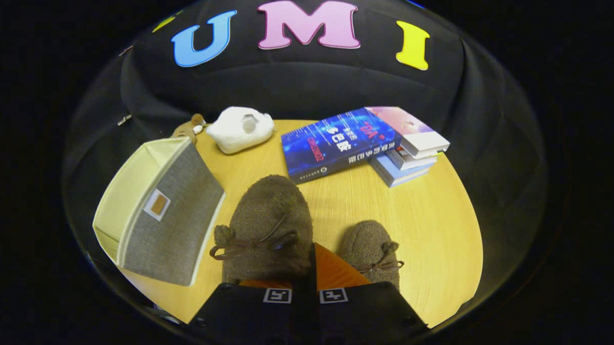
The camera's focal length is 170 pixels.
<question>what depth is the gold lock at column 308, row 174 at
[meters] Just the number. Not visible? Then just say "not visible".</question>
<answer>not visible</answer>
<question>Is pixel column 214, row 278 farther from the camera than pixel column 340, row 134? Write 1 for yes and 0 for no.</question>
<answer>0</answer>
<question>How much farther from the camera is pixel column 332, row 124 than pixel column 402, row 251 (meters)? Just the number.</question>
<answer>0.184</answer>
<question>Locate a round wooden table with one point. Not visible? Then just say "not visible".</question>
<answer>column 435, row 233</answer>
